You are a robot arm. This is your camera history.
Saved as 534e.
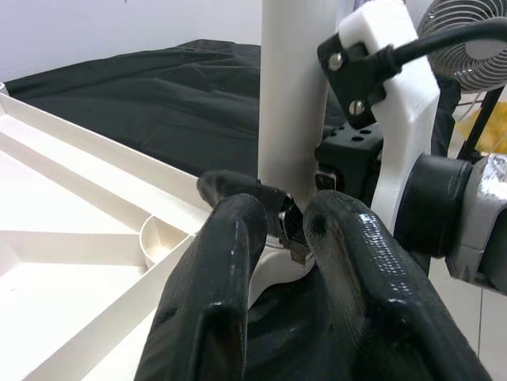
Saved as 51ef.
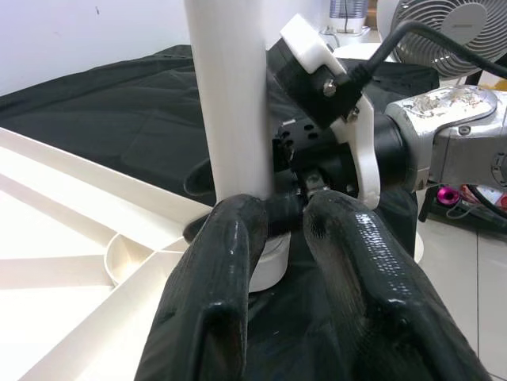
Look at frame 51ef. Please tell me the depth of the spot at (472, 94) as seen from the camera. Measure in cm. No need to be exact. 19 cm
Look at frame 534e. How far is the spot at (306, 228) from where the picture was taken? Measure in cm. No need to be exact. 10 cm
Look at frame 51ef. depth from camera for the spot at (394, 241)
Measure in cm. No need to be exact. 7 cm
